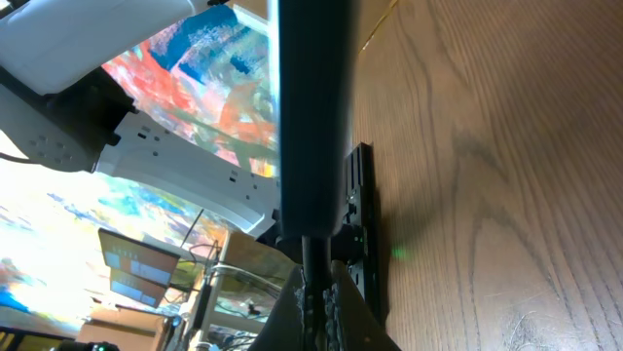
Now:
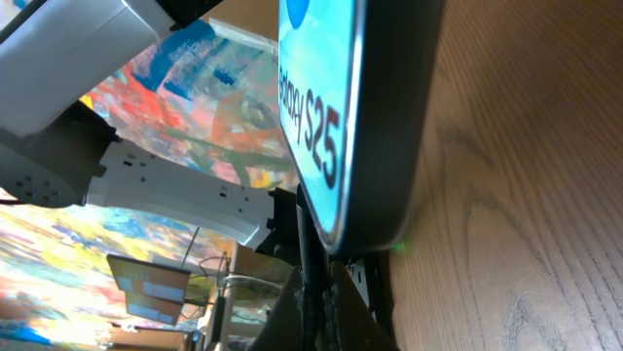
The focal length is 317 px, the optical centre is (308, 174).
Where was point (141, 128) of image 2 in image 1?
[150, 105]
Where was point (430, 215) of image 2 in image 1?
[437, 226]
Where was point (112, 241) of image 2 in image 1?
[105, 216]
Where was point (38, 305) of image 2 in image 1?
[21, 271]
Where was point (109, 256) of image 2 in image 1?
[100, 230]
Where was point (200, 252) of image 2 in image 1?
[191, 237]
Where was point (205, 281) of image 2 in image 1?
[193, 267]
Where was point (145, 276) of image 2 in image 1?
[134, 254]
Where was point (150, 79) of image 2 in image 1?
[166, 58]
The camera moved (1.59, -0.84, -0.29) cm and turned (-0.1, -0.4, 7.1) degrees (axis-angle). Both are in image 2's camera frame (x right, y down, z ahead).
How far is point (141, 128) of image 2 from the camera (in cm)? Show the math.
Match in image 1: (150, 105)
Lens distortion: small
Corrected for the turn = (150, 105) rotated by (0.1, 0.4, -7.1) degrees = (145, 125)
Shift in x = 145 − 141 = 4 px, too small to triangulate
Estimated depth ≈ 105.3 cm
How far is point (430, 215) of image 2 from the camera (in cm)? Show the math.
Match in image 1: (437, 226)
Lens distortion: small
Corrected for the turn = (437, 226) rotated by (0.1, 0.4, -7.1) degrees = (445, 209)
Shift in x = 445 − 430 = 15 px
Pixels from centre = 445 − 308 = 137 px
Depth = (focal length × move right − pixels from centre × move ahead) / shift = (317 × 1.59 − 137 × (-0.29)) / 15 = (504.03 − (-39.73)) / 15 = 543.76 / 15 = 36.3 cm
